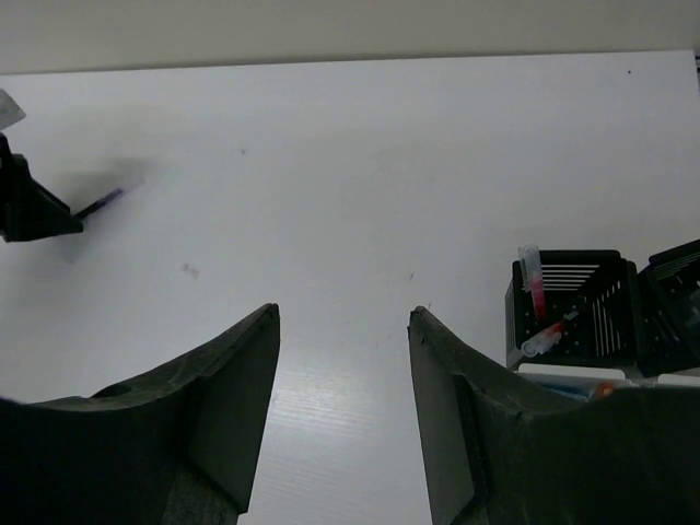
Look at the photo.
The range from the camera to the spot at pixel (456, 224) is 0.462 m.
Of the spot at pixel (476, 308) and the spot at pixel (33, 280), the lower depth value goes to the spot at pixel (476, 308).
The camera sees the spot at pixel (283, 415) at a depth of 0.427 m.
